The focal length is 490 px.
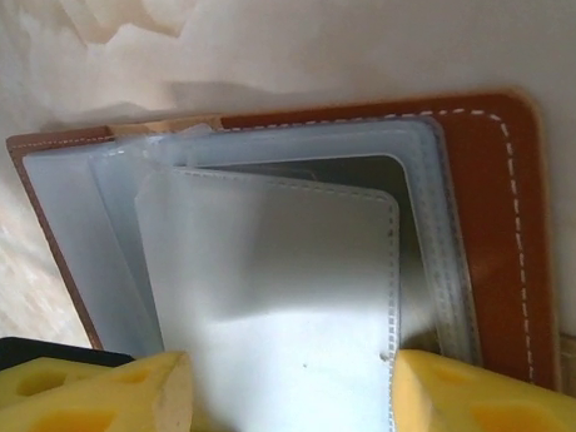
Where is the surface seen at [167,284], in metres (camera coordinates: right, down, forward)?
(-0.028, 0.016, 0.114)

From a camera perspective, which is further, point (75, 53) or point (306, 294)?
point (75, 53)

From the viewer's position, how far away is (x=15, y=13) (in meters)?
0.13

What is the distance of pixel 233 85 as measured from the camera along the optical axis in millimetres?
96

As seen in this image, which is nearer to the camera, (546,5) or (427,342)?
(546,5)

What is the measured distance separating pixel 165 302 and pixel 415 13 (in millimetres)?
82

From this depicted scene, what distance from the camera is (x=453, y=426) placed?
0.07m

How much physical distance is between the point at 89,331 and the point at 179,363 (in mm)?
112

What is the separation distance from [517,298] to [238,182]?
53 mm

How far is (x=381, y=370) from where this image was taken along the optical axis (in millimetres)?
97

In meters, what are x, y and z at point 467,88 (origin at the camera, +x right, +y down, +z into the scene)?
(0.026, -0.018, 0.069)

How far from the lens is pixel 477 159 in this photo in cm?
7.1

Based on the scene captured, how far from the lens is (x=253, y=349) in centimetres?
11.0

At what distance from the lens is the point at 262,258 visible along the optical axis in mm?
98

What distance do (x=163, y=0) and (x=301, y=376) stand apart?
8.3cm

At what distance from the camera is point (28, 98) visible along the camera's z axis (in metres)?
0.15

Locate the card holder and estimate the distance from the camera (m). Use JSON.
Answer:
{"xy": [490, 222], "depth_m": 0.074}
